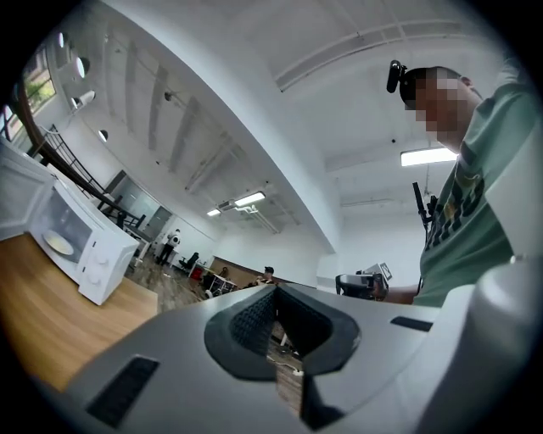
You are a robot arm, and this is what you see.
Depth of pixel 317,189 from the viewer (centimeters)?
about 189 cm
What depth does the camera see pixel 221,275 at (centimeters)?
about 472 cm
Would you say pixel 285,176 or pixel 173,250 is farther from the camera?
pixel 173,250
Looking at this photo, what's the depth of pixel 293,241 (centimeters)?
about 367 cm
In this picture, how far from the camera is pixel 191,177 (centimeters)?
about 437 cm
